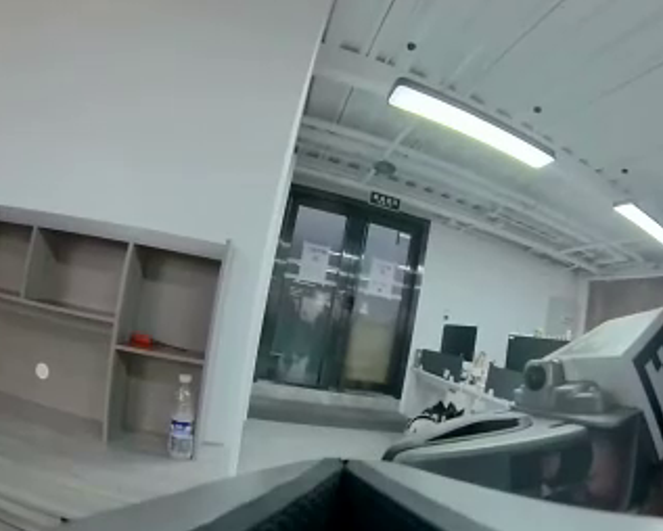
The surface at (316, 322) is farther from the camera than the surface at (423, 513) by 3.58 m.
The surface at (323, 350) is farther from the camera than the surface at (172, 101) by 2.68 m.
The surface at (584, 266) is farther from the camera than the surface at (147, 360) by 3.20 m.
The segment joining the surface at (423, 513) and the surface at (172, 101) has a length of 1.19 m.
The Euclidean distance from the surface at (316, 322) to the surface at (147, 360) measures 2.88 m.
In this image, the depth of the surface at (327, 396) is roughly 3.51 m.
